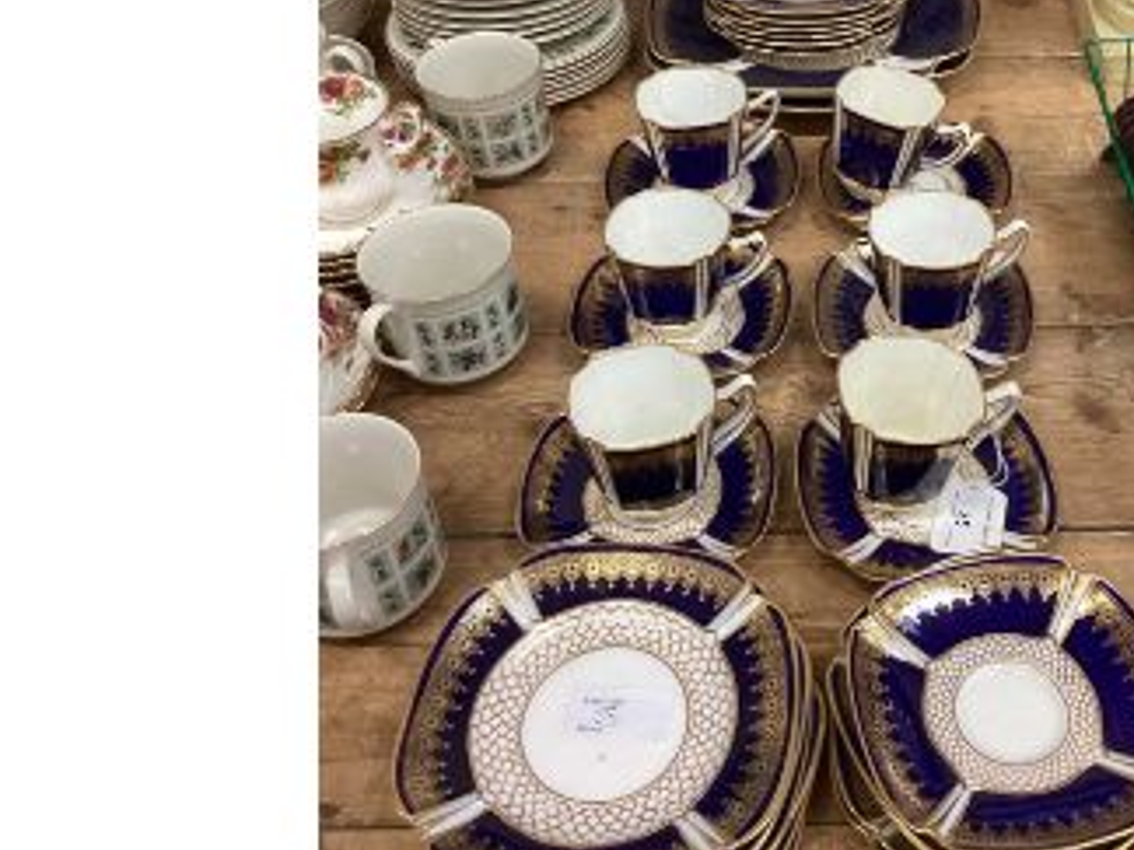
The camera sees the blue and gold saucer near <908, 529> at a depth of 1040 millimeters.
The camera sees the blue rimmed dinner plate near <600, 729> at a depth of 937 millimeters.
The camera sees the pile of plate near <1006, 729> at a depth of 944 millimeters.
The camera sees the surface at <488, 645> at a depth of 960 millimeters.
The camera sees the surface at <799, 131> at a depth of 1368 millimeters.
